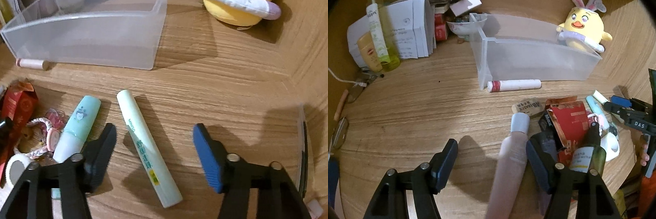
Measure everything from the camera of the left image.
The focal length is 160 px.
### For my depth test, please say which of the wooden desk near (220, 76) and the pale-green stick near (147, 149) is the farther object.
the wooden desk

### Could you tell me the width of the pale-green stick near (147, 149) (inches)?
about 0.6 inches

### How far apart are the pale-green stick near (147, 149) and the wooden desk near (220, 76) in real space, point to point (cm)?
about 11.7 centimetres

